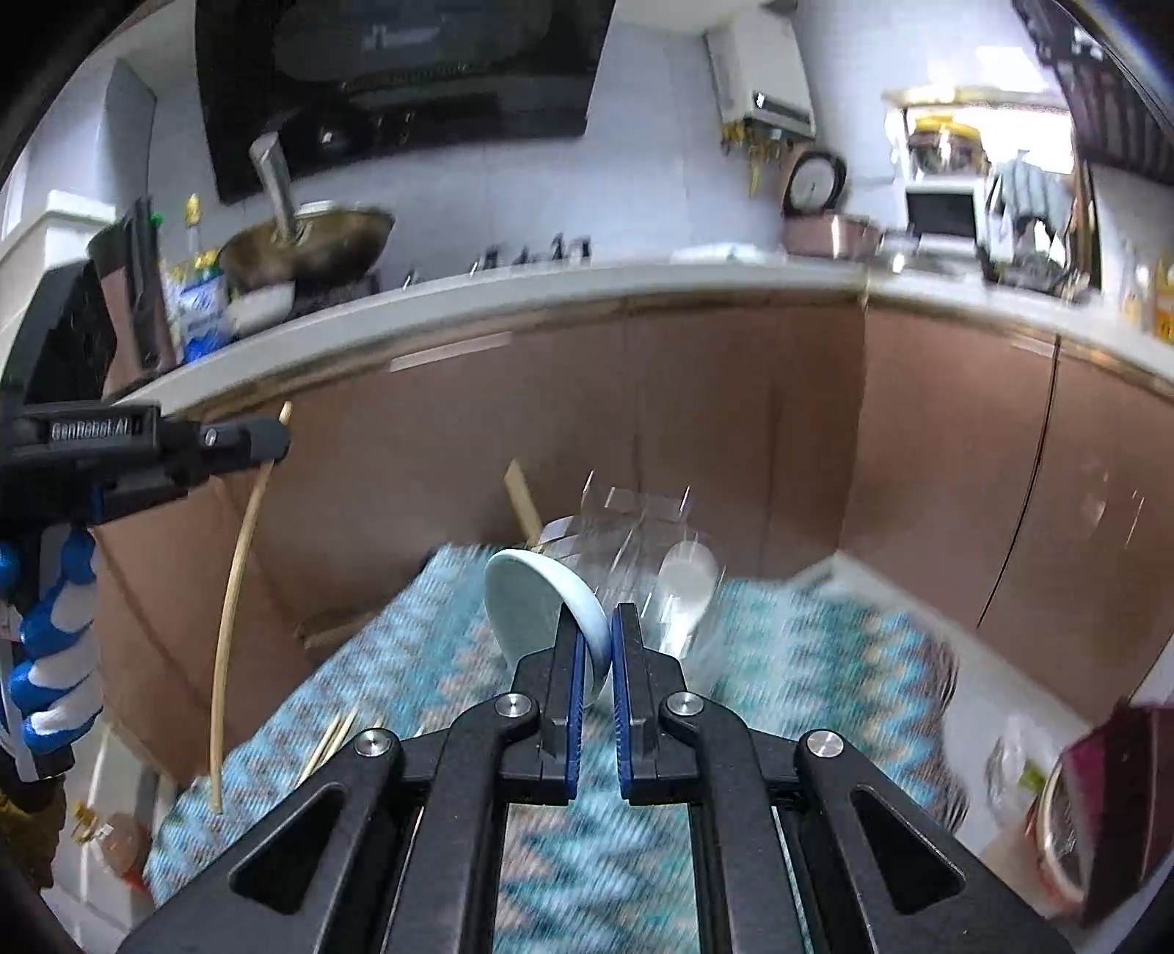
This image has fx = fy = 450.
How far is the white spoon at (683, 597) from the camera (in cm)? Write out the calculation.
Actual size ≈ 4.1 cm
Endpoints: (654, 584), (707, 609)
Size in pixels = √((707 − 654)² + (609 − 584)²) = 59 px
Distance = focal length × actual size ÷ size in pixels = 450 × 4.1 ÷ 59 = 31.3 cm
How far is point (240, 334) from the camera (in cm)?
45.1
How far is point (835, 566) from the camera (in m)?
1.09
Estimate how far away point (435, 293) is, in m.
0.45
